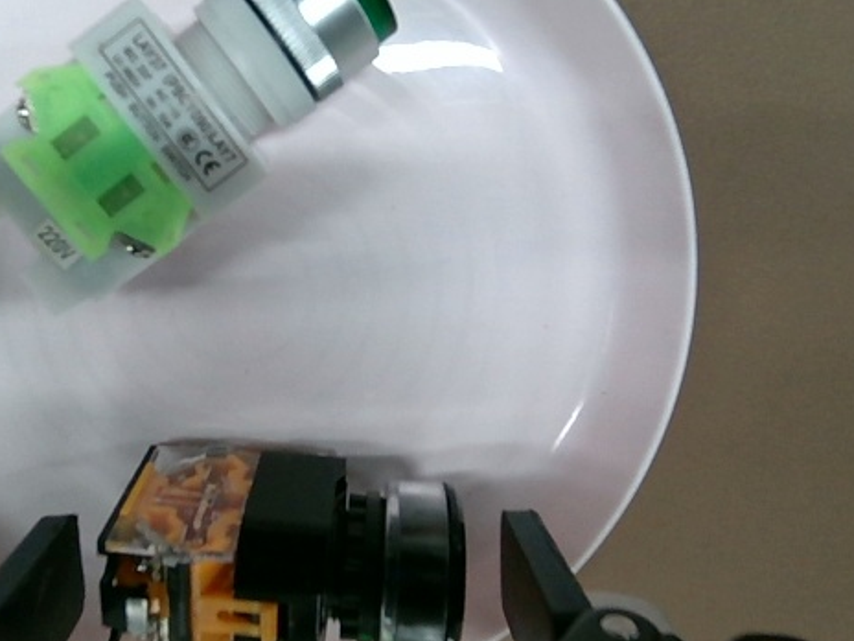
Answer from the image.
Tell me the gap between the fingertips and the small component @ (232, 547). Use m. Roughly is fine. 0.04
